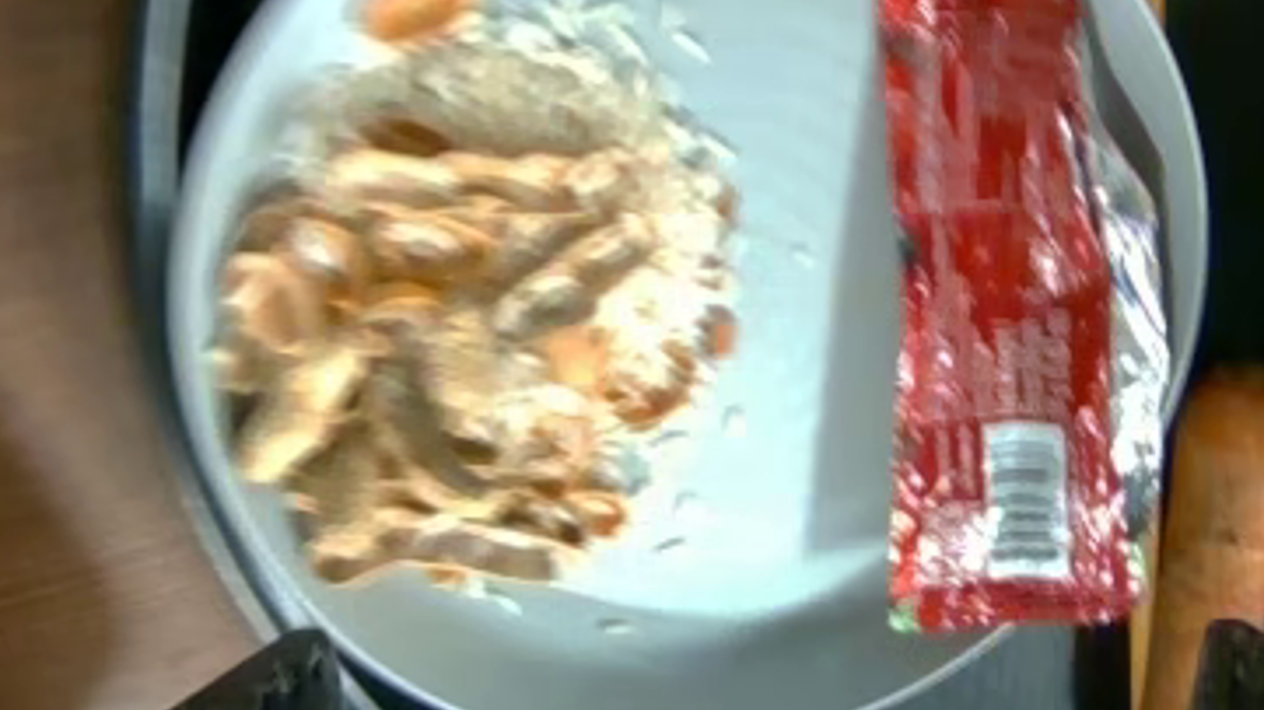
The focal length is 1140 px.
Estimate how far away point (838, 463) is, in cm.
24.3
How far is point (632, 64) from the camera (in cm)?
20.2
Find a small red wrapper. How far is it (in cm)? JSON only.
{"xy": [1010, 543], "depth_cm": 23.5}
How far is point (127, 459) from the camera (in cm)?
21.2
